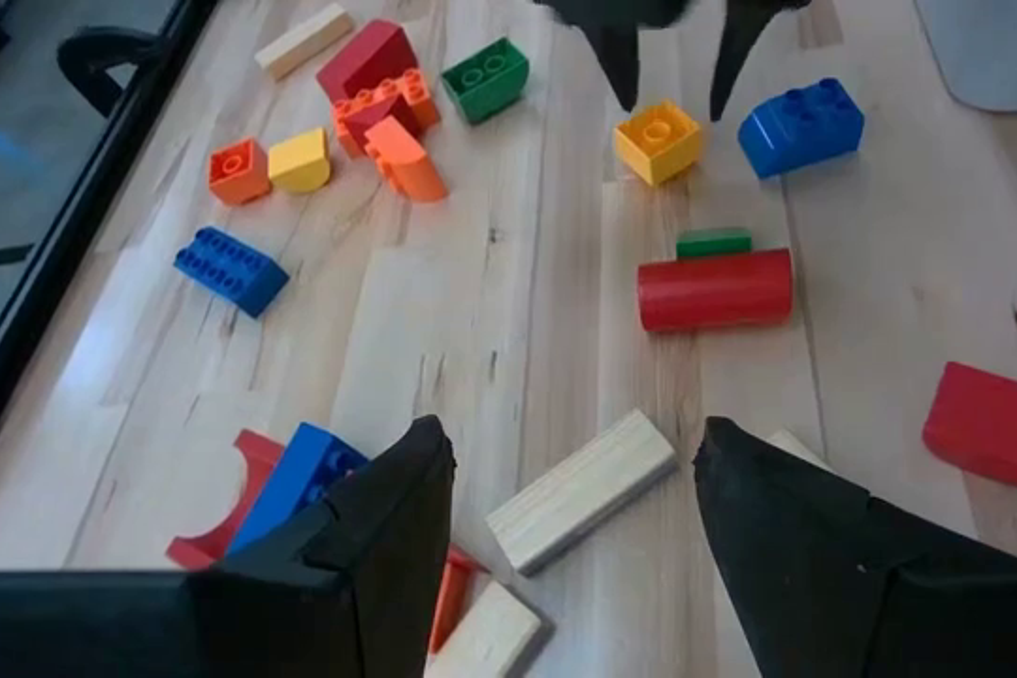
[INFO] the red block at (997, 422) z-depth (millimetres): 202
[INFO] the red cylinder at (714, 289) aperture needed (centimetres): 3
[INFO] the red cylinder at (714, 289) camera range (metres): 0.25
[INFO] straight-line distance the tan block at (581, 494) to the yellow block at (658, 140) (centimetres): 18
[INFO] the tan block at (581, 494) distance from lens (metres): 0.23
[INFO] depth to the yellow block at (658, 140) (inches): 12
